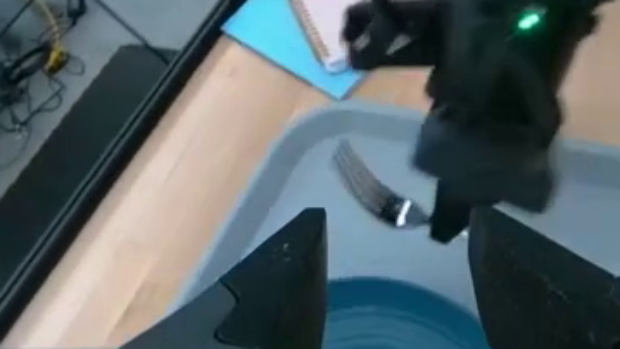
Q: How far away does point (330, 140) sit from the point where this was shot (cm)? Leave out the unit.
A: 49
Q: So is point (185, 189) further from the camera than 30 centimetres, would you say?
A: Yes.
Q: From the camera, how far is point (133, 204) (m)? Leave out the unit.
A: 0.57
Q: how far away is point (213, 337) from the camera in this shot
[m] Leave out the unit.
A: 0.06
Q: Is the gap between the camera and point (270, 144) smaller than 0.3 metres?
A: No.
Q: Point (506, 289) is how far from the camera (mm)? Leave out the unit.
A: 89
